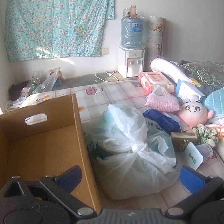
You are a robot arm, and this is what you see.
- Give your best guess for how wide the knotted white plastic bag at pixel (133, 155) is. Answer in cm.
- From the image, the width of the knotted white plastic bag at pixel (133, 155) is estimated at 18.1cm.
